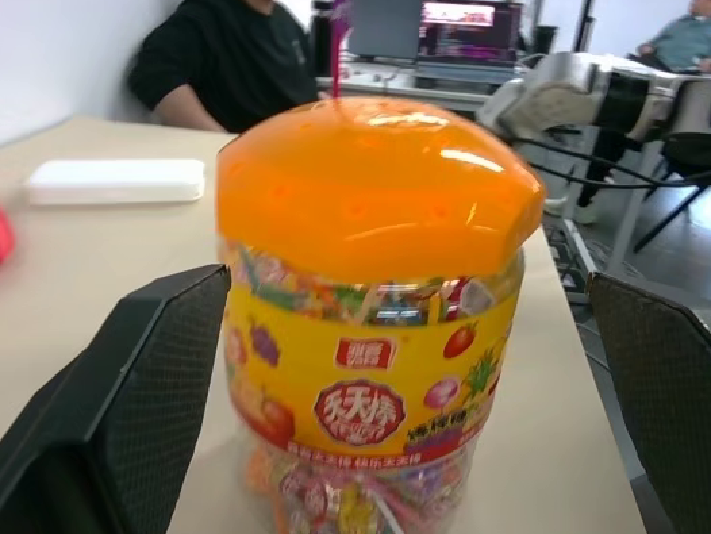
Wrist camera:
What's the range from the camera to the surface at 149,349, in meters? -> Estimated at 0.068 meters.
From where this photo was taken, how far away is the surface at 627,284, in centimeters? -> 8.8 centimeters.
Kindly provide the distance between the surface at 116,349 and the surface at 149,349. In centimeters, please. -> Roughly 0.4 centimeters.
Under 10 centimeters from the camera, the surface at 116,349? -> yes
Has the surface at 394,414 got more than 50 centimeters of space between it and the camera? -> no
